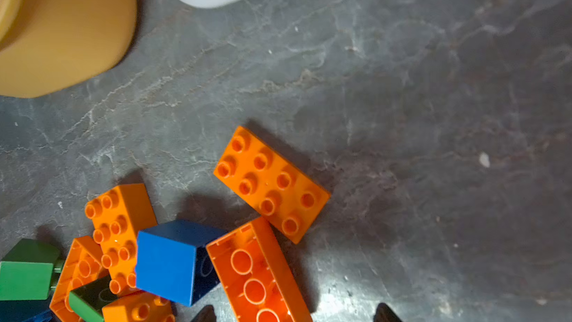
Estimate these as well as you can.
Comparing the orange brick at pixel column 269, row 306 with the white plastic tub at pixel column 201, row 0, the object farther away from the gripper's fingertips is the white plastic tub.
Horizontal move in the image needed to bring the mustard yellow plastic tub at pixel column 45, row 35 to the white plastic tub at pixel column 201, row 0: right.
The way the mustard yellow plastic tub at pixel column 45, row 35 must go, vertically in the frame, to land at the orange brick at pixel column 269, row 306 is down.
